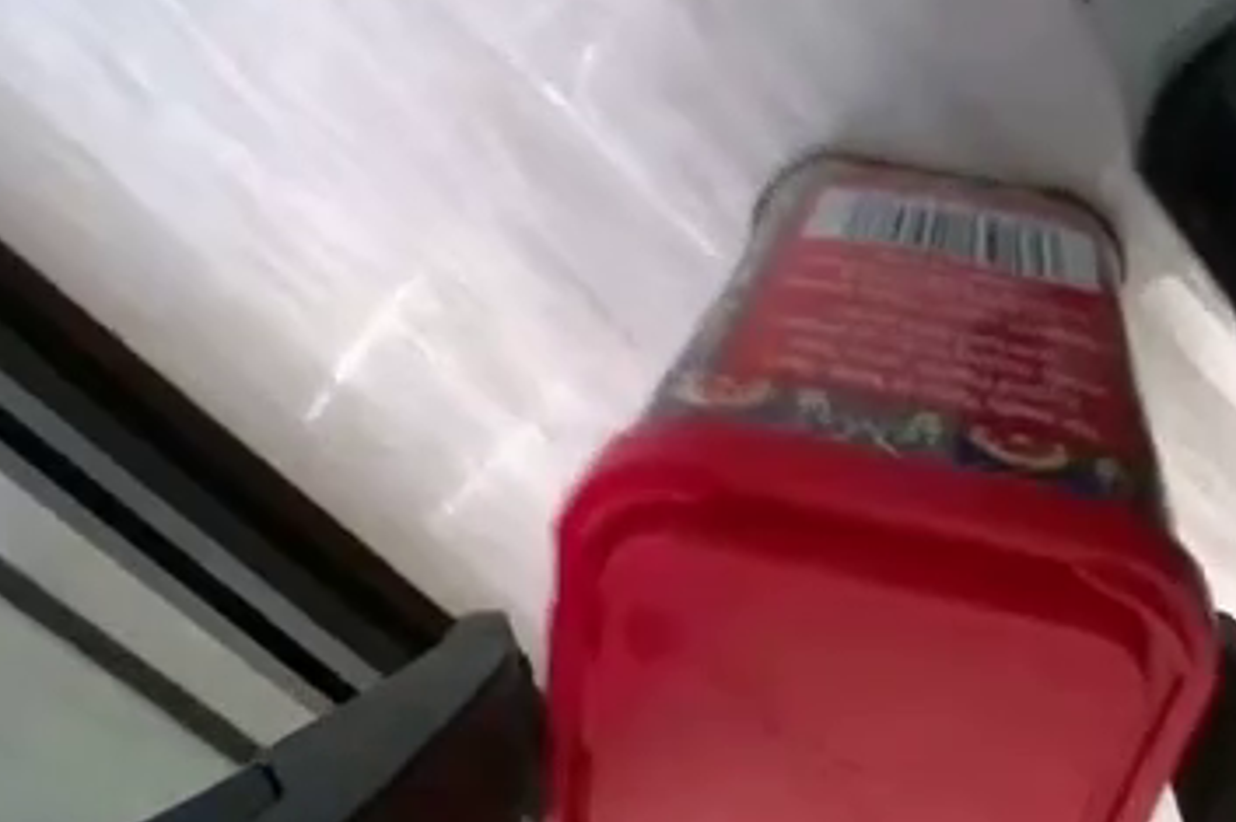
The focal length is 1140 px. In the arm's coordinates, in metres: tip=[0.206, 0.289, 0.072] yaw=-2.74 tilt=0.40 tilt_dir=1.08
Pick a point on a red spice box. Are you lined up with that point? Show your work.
Red spice box: pixel (877, 729)
Where the gripper would land: (841, 678)
Gap right in the image ≈ 0.007 m
Gap up in the image ≈ 0.013 m, after correcting for the viewing angle (in raw pixels, the point is below the landing spot)
Image right, in the arm's axes = (cos(yaw), sin(yaw)) = (cos(-2.74), sin(-2.74)) = (-0.920, -0.391)
Image up, in the arm's axes = (-sin(yaw), cos(yaw)) = (0.391, -0.920)
Move = gap right × image right + gap up × image up = 0.007 × (-0.920, -0.391) + 0.013 × (0.391, -0.920) = (-0.001, -0.015) m
New position = tip + move = (0.206, 0.289) + (-0.001, -0.015) = (0.205, 0.274) m
Length of the move = √((-0.001)² + (-0.015)²) = 0.015 m
Lined up (within 0.02 m)? 0.015 < 0.02, so yes
